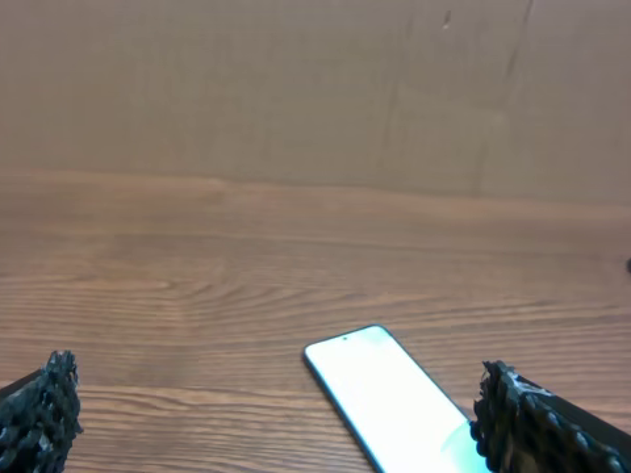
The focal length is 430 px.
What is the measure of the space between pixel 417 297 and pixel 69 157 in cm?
50.8

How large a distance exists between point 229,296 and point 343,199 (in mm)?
259

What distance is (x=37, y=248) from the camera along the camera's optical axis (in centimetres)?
41.3

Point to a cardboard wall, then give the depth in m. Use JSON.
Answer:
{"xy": [283, 92], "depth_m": 0.566}

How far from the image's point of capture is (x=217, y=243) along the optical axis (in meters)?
0.46

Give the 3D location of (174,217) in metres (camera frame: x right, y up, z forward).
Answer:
(-0.169, 0.023, 0.498)

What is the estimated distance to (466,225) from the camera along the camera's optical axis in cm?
55.9

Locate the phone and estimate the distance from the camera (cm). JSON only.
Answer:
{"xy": [388, 397], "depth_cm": 29.6}

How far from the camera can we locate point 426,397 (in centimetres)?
30.0

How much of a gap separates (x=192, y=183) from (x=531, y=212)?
18.73 inches

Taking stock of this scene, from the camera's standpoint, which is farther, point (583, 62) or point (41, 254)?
point (583, 62)

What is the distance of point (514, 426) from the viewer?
86mm

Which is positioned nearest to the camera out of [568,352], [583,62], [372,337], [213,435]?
[213,435]

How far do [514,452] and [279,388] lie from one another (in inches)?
9.20

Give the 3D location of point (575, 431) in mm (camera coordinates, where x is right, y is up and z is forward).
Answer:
(41, -31, 70)

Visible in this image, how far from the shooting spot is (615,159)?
64.9 cm

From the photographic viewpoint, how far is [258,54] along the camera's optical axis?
0.54 metres

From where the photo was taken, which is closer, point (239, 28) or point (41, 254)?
point (41, 254)

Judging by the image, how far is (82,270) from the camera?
1.286 feet
